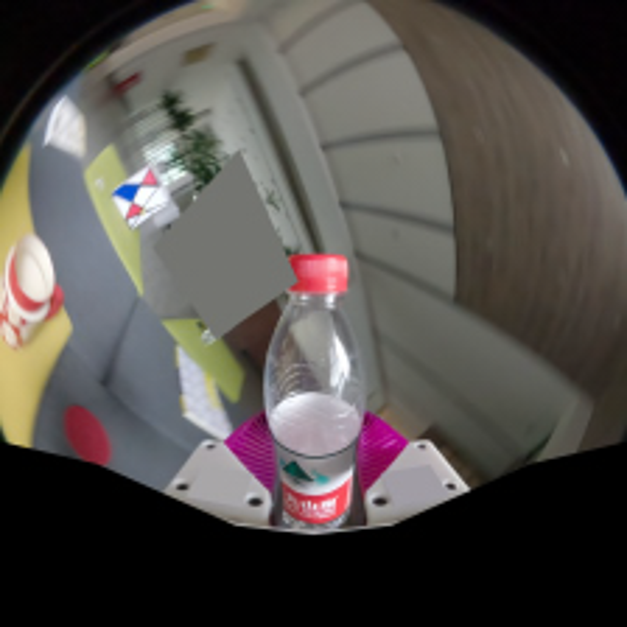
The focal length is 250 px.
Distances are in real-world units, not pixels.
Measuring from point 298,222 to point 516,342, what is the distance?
221.48 inches

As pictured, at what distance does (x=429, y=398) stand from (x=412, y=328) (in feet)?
7.152

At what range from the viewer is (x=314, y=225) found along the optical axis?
577.9 cm

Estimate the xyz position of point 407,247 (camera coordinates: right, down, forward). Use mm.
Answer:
(1438, -1003, 3497)

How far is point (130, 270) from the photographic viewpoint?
64.2 centimetres

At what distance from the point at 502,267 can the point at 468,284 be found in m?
0.656

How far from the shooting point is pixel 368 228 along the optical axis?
13.233 feet

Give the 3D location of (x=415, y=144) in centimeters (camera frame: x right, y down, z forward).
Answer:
(118.1, -195.8, 214.5)

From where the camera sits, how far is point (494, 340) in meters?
2.754

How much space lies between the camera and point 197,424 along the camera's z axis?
0.571 m

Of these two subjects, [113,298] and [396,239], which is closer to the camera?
[113,298]

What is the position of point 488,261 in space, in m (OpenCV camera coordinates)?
(1.994, -0.584, 2.225)

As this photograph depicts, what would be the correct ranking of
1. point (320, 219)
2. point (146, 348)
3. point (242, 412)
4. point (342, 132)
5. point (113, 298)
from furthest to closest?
point (320, 219), point (342, 132), point (242, 412), point (146, 348), point (113, 298)

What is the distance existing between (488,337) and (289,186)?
5.363 m

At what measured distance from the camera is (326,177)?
4.042m

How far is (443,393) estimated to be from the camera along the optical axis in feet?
15.294

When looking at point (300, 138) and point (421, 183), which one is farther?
point (300, 138)

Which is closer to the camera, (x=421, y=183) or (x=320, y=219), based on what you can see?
(x=421, y=183)

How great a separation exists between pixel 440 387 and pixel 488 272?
3268 mm

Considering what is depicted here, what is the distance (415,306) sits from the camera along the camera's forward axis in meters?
4.136

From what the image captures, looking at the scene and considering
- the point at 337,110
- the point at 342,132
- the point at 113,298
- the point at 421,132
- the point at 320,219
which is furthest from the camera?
the point at 320,219

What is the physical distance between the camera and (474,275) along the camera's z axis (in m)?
2.538

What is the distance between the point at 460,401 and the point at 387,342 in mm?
2345
